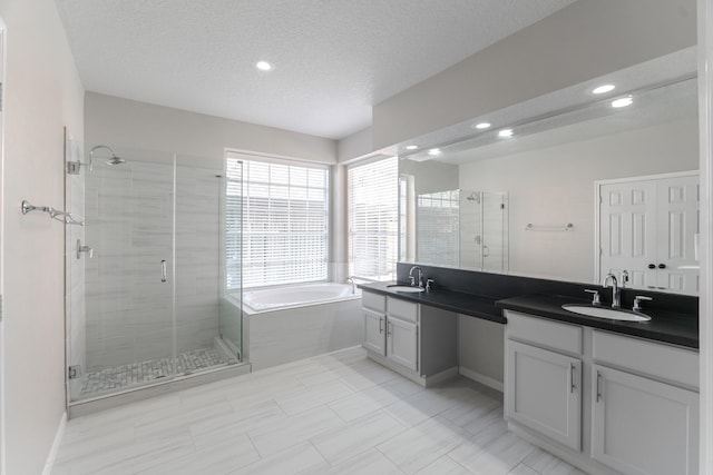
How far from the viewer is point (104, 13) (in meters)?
2.10

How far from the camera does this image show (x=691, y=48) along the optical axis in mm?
1606

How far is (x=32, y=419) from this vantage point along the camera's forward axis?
5.45 ft

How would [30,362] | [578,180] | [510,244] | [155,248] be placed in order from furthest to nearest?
[155,248] → [510,244] → [578,180] → [30,362]

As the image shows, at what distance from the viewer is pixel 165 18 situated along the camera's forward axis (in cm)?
212

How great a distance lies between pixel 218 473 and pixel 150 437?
686 mm

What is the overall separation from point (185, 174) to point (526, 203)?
327 centimetres

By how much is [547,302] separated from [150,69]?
3605 millimetres

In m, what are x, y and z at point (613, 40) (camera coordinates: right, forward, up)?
(1.42, 1.82, 1.09)

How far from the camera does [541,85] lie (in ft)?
7.00

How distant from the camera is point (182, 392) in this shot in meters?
2.89

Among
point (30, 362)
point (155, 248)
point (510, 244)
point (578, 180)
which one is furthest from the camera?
point (155, 248)

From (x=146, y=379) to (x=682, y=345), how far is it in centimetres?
372

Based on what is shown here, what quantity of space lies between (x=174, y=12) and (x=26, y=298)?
182cm

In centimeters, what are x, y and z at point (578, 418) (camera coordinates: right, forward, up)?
(125, 186, -102)

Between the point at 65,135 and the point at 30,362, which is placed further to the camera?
the point at 65,135

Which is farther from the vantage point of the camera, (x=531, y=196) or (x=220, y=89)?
(x=220, y=89)

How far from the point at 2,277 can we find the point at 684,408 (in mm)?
2961

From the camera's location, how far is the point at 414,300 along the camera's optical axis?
9.53 ft

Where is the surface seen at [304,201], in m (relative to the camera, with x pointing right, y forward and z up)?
(-0.75, 4.78, 0.52)

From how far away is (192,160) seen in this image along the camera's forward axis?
136 inches

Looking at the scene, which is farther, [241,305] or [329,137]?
[329,137]

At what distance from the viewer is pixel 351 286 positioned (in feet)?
15.6
